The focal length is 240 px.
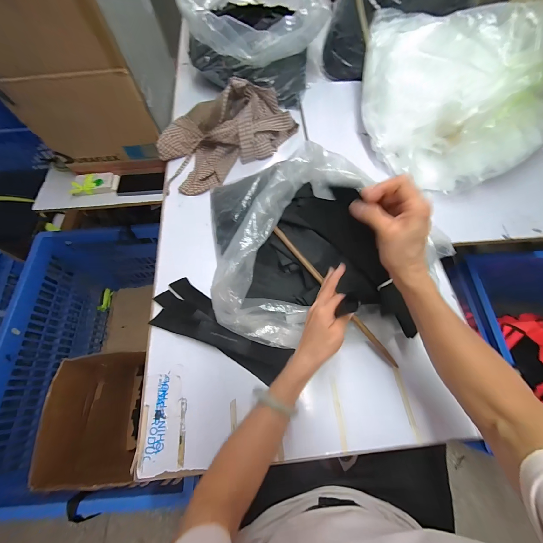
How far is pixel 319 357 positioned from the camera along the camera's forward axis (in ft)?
1.082

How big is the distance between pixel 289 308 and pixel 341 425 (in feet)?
0.691

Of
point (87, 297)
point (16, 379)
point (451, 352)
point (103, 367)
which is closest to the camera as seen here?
point (451, 352)

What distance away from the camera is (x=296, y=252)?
1.549 feet

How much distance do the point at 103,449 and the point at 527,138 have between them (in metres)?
1.464

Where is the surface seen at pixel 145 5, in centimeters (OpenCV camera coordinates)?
(-32.3, -68.3, 62.0)

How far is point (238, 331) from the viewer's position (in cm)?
43.6

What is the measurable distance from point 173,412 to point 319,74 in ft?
3.345

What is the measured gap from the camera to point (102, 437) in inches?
33.20

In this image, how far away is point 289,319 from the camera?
451 millimetres

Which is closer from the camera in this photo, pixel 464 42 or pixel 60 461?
pixel 464 42

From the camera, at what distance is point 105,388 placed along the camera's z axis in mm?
898

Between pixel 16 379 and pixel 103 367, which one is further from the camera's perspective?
pixel 103 367

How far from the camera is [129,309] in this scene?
4.133ft

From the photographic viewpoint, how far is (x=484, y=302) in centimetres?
76.3

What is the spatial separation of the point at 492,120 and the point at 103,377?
1337 mm

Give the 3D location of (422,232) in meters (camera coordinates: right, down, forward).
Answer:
(0.174, -0.045, 0.279)

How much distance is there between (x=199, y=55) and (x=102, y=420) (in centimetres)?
123.2

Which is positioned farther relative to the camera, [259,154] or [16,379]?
[16,379]

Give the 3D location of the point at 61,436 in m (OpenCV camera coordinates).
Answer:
(-0.615, 0.482, 0.709)

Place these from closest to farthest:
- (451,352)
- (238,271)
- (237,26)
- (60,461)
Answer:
(451,352)
(238,271)
(237,26)
(60,461)

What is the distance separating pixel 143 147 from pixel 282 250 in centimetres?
52.2

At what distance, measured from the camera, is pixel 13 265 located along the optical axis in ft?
2.948
